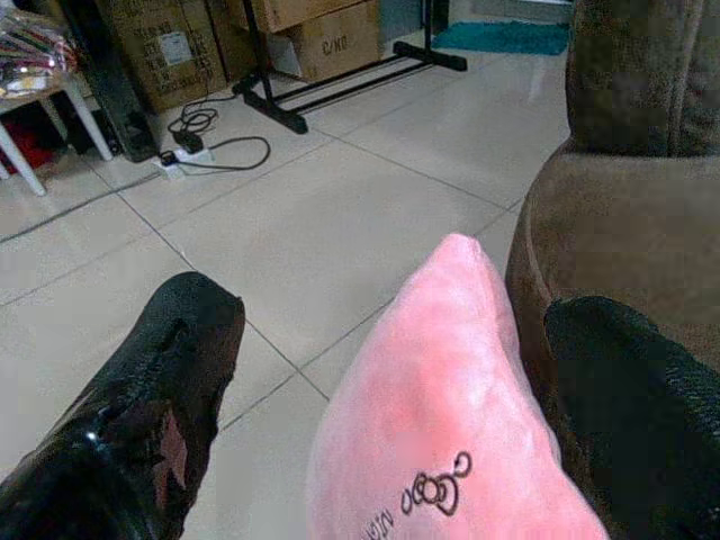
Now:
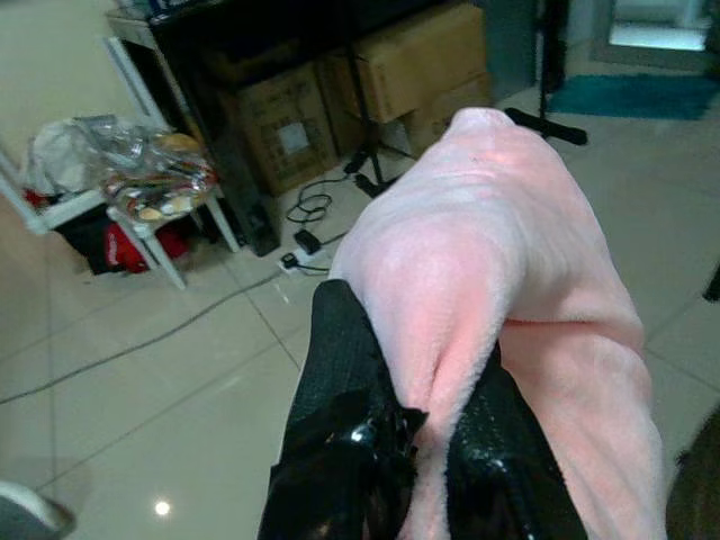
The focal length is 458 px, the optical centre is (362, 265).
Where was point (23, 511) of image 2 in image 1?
out of view
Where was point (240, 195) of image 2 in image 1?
[110, 87]
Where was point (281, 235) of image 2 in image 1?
[161, 145]
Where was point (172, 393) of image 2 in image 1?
[21, 284]
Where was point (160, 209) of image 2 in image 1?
[5, 87]
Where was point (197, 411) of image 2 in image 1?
[51, 297]
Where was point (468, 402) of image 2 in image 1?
out of view
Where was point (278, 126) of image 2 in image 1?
[157, 32]
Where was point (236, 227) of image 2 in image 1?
[109, 134]
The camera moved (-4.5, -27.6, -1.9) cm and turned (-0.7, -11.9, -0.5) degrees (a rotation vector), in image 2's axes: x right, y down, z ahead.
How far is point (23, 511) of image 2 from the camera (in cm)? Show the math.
Same point in image 1: out of view, so can't triangulate
Depth by eye ≈ 83.9 cm
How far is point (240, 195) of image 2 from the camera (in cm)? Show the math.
Same point in image 1: (110, 87)
Lens distortion: small
Corrected for the turn = (110, 87) rotated by (0.7, 11.9, 0.5) degrees = (223, 94)
Disparity in y = 94 − 195 = -101 px
Pixels from centre = 94 − 265 = -171 px
Depth = (focal length × move down − pixels from centre × move ahead) / disparity = (458 × (-27.6) − (-171) × (-1.9)) / (-101) = (-12640.8 − 324.9) / (-101) = -12965.7 / (-101) = 128.4 cm
